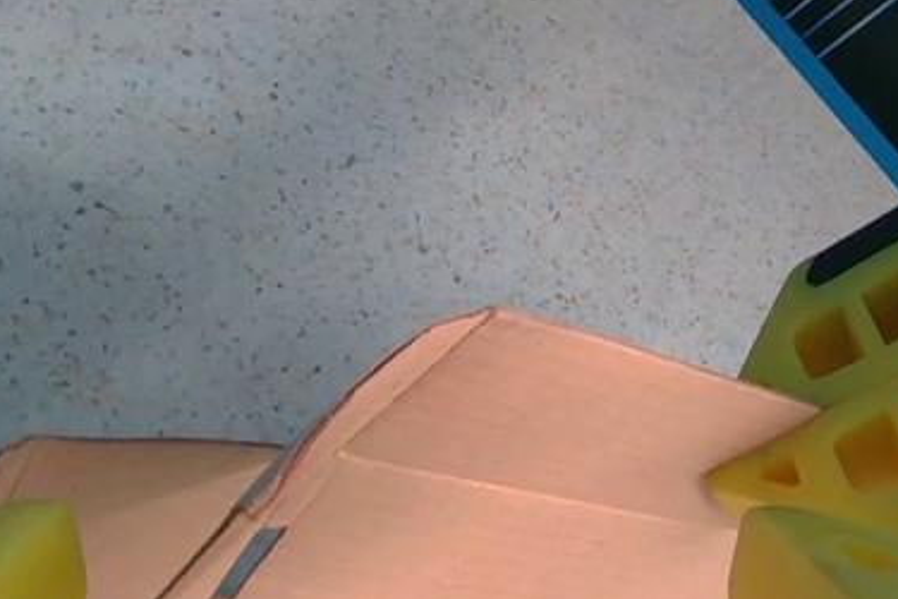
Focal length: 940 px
How far does the camera sit from the paper box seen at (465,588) (inches)? roughly 6.3 inches
Is the paper box leftward or rightward of the gripper? right
Which way, up or down in the wrist camera picture, should the jaws move so they point straight at the paper box? down
